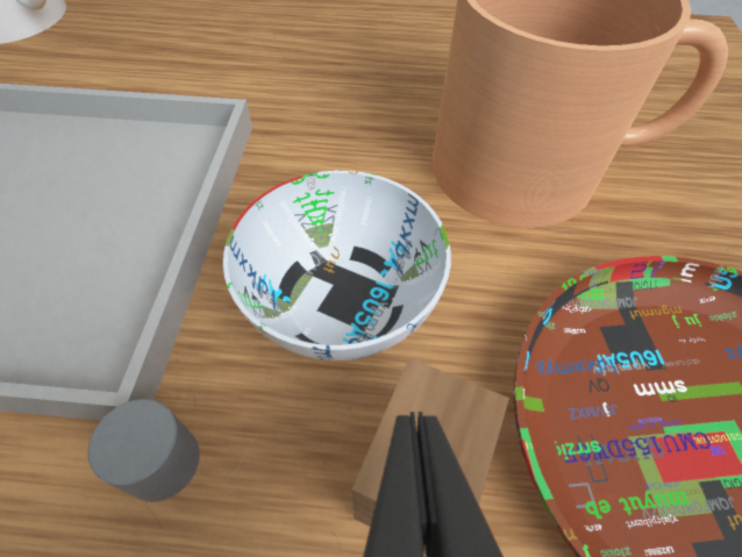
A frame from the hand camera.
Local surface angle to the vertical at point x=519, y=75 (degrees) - 0 deg
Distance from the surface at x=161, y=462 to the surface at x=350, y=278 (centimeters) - 10.4 cm
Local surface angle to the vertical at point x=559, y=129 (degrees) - 0 deg
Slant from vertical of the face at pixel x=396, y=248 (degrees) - 33 deg
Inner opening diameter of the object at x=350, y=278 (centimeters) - 8.0 cm
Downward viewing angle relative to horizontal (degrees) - 55 deg
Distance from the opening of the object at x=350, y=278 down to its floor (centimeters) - 3.7 cm
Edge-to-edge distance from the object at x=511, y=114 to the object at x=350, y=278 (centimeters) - 4.3 cm
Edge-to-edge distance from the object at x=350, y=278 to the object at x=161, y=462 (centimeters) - 3.7 cm
